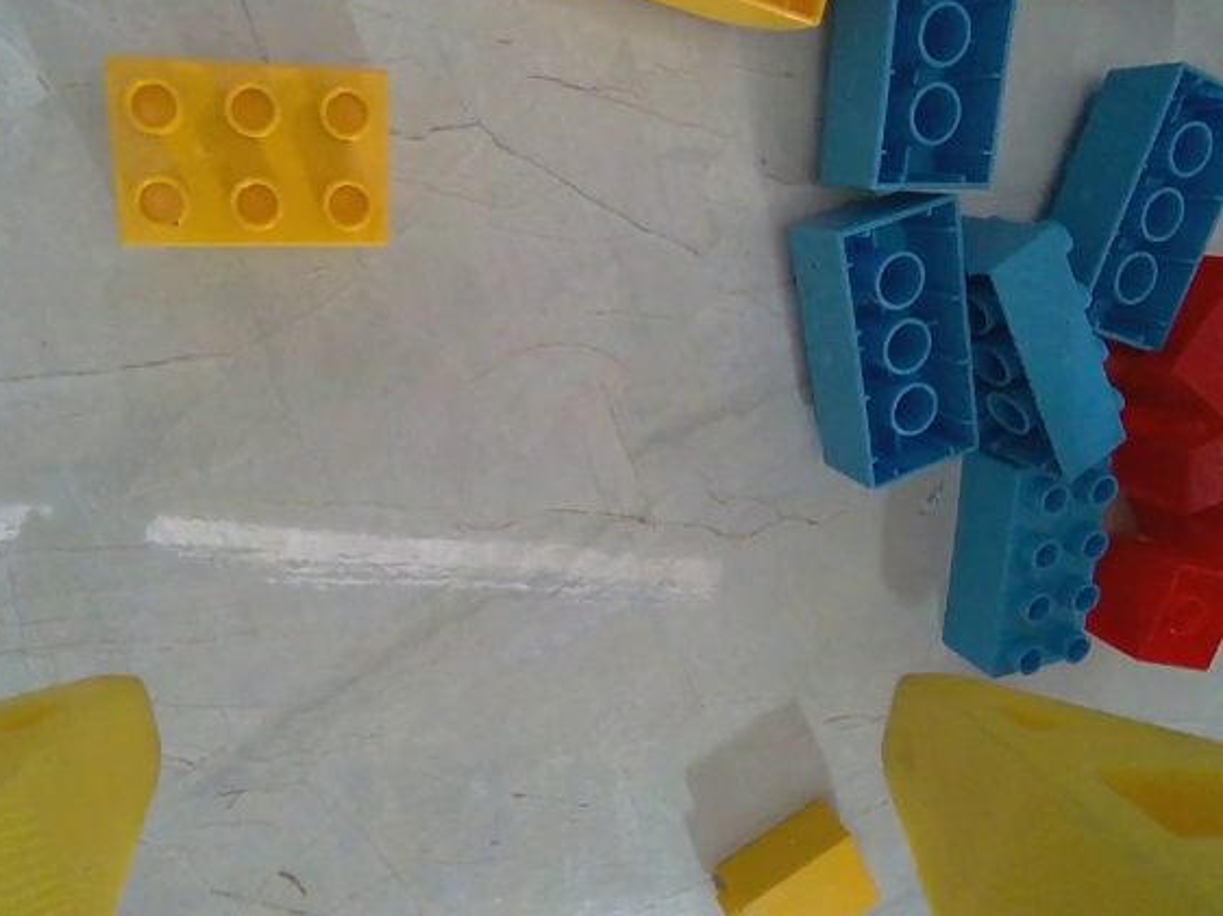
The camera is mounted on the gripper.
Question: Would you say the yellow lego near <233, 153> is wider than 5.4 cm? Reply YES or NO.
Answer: NO

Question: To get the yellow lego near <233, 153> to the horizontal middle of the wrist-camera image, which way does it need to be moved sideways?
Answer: right

